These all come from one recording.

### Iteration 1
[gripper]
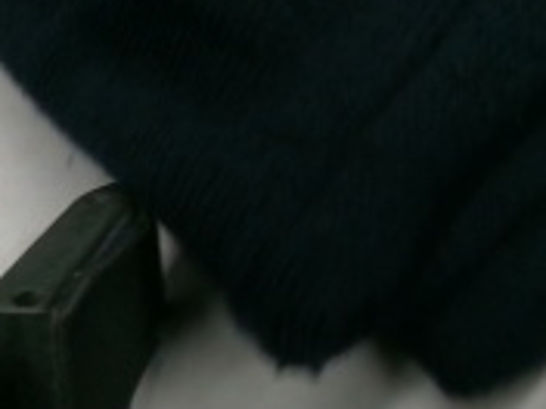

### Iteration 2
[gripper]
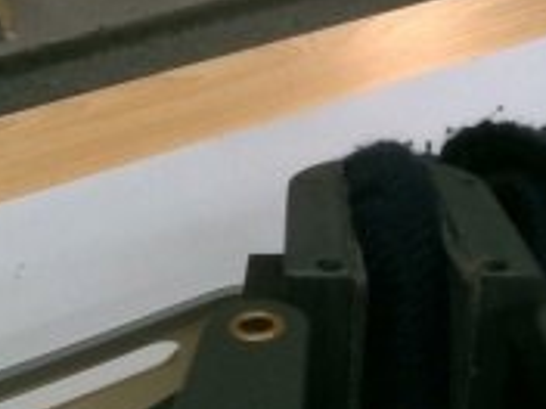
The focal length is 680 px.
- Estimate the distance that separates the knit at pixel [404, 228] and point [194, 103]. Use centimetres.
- ~41.2 centimeters
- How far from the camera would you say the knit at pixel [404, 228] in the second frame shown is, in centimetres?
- ~9.1 centimeters
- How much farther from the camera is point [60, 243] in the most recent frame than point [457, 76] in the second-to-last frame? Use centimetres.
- 31.5 centimeters
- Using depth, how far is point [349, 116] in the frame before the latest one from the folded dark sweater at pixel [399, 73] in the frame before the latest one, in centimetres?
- ~0.8 centimeters
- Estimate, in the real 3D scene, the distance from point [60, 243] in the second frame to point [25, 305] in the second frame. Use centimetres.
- ~4.1 centimeters
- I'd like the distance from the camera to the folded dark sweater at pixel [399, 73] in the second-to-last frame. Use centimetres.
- ~7.9 centimeters
